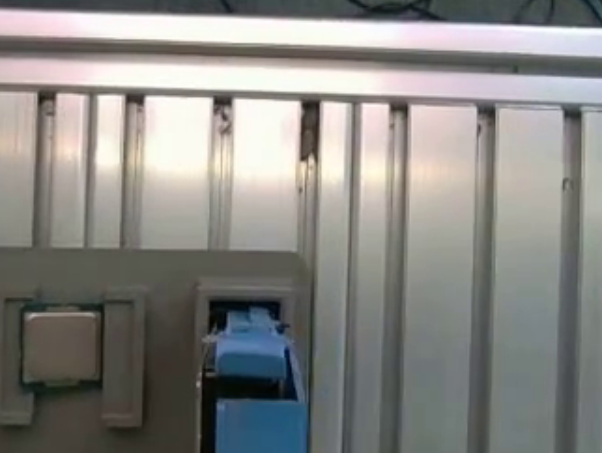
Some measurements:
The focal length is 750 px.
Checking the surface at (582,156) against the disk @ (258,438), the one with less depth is the disk @ (258,438).
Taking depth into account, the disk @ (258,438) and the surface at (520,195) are 21.2 cm apart.
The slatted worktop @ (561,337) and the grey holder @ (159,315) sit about 18.3 cm from each other.
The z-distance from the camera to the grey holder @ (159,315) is 32.0 cm.
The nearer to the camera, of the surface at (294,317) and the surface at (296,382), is the surface at (296,382).
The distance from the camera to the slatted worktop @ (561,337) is 34.6 cm.
